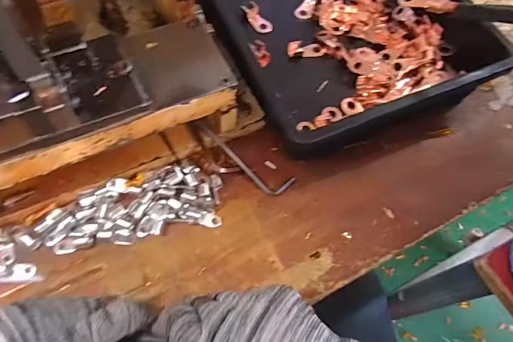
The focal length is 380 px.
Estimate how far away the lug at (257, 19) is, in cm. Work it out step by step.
Edge pixels: (244, 5), (267, 34)
Physical size ≈ 4.3 cm
Apparent size = sqrt((267 - 244)^2 + (34 - 5)^2) = 37 px
Distance from the camera = focal length * physical size / apparent size = 380 * 4.3 / 37 = 44.2 cm
